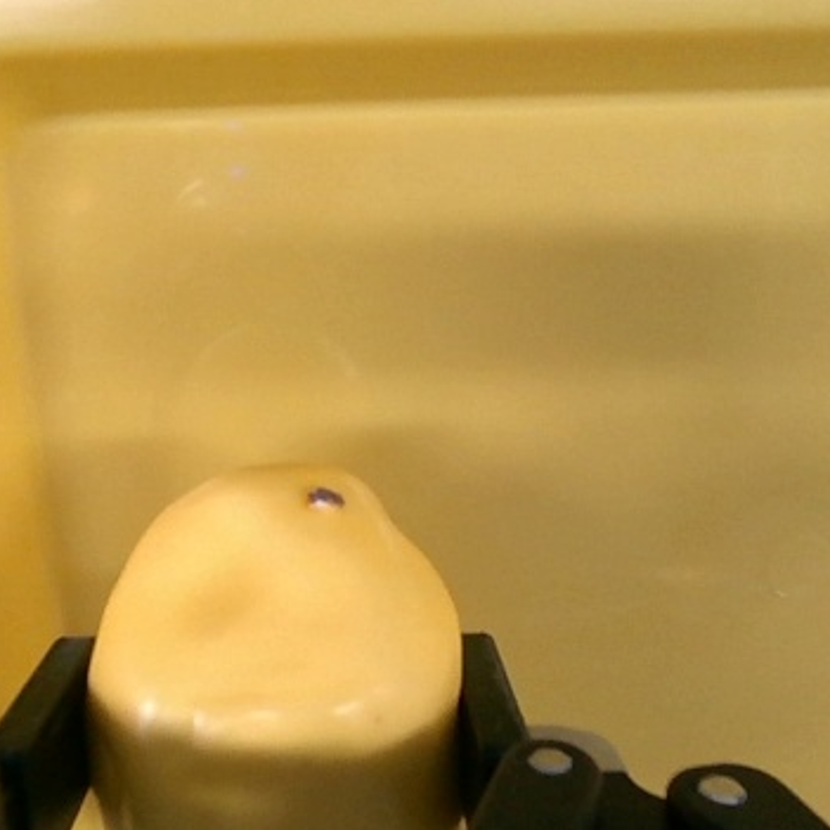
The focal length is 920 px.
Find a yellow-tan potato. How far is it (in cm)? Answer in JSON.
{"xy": [275, 658], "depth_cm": 12.4}
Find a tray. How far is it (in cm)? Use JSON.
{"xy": [682, 318], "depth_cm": 19.3}
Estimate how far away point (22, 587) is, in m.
0.19
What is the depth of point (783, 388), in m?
0.20
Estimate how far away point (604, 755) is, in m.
0.13
